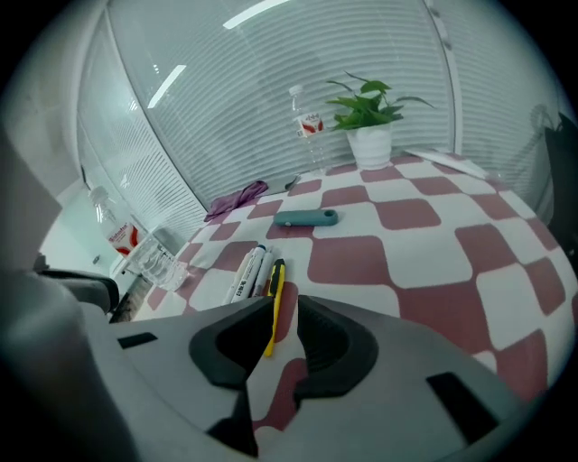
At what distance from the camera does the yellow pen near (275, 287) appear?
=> about 13.8 cm
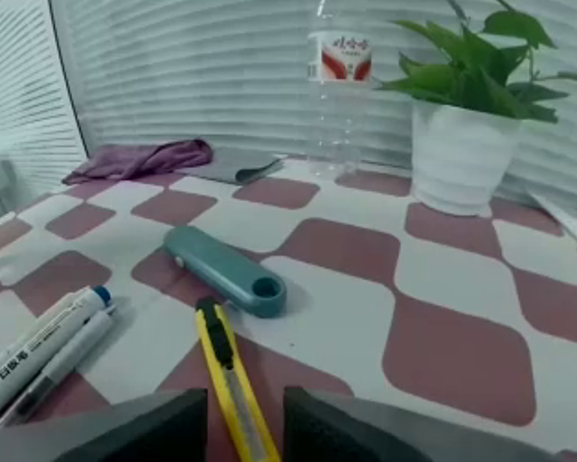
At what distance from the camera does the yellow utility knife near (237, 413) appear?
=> about 10.1 cm
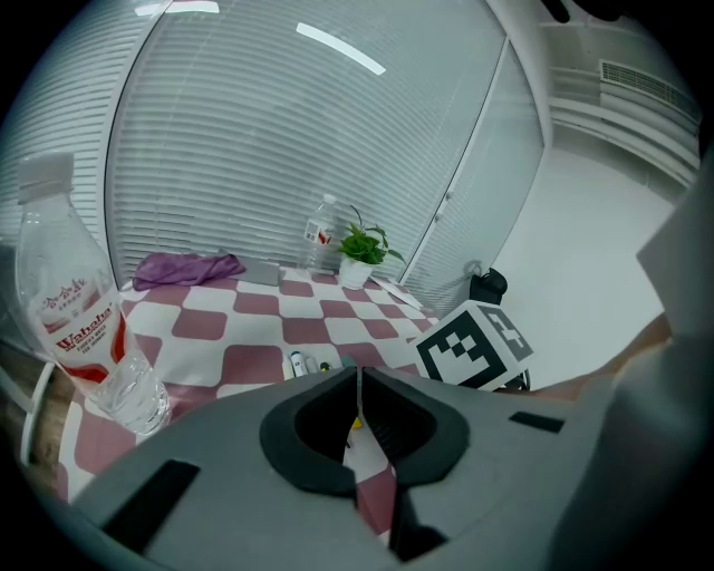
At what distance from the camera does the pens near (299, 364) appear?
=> about 21.5 cm
